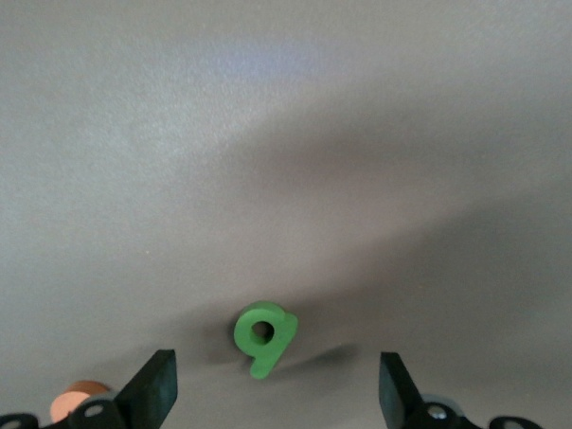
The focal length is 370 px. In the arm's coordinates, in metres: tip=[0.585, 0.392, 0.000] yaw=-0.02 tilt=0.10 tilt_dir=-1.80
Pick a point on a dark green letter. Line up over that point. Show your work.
Dark green letter: at (263, 337)
Where the gripper would land: (282, 356)
Gap right in the image ≈ -0.007 m
Gap up in the image ≈ 0.011 m
Image right, in the arm's axes = (cos(yaw), sin(yaw)) = (cos(-0.02), sin(-0.02)) = (1.000, -0.020)
Image up, in the arm's axes = (-sin(yaw), cos(yaw)) = (0.020, 1.000)
Move = gap right × image right + gap up × image up = -0.007 × (1.000, -0.020) + 0.011 × (0.020, 1.000) = (-0.007, 0.011) m
Target = tip + move = (0.585, 0.392) + (-0.007, 0.011) = (0.578, 0.403) m
Length of the move = √((-0.007)² + 0.011²) = 0.013 m
Lined up before moving (within 0.02 m)? 0.013 < 0.02, so yes
